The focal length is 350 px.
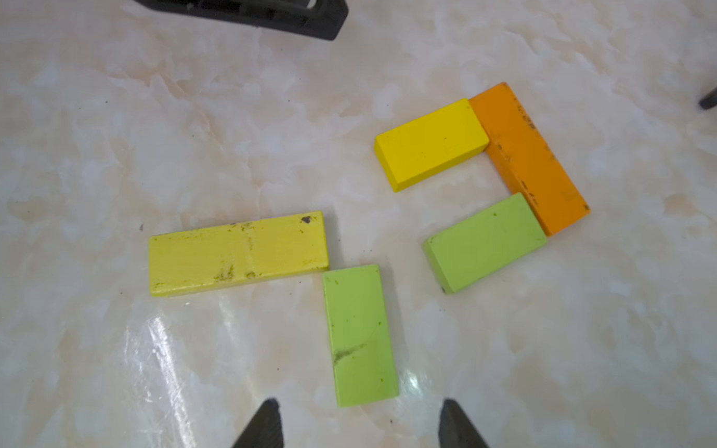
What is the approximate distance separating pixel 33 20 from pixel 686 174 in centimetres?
42.2

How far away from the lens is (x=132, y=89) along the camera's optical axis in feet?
0.704

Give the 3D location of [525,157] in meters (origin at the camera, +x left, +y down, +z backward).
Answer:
(-0.096, -0.035, -0.198)

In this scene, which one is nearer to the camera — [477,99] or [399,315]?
[399,315]

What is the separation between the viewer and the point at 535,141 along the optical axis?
7.93 inches

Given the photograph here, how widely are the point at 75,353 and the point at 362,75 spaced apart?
21.1 centimetres

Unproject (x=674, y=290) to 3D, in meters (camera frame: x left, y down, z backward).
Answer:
(-0.183, 0.036, -0.196)

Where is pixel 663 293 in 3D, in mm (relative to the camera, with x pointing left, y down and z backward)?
(-176, 37, -196)

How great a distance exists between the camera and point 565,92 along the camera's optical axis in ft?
0.751

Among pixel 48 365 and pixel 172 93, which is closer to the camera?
pixel 48 365

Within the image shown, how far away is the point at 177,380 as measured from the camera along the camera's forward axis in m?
0.173

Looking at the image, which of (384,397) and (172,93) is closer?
(384,397)

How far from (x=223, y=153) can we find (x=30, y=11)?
0.155m

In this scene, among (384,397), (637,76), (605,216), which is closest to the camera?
(384,397)

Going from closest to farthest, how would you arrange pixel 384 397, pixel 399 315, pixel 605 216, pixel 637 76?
pixel 384 397
pixel 399 315
pixel 605 216
pixel 637 76

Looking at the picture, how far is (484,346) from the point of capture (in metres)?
0.183

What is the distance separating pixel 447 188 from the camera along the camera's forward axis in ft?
0.677

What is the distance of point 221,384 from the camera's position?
0.569 feet

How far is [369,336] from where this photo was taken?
16.9cm

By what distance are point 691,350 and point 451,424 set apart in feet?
0.640

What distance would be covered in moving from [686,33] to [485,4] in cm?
14.9

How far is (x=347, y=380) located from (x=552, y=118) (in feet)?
0.637

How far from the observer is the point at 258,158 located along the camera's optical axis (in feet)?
0.676
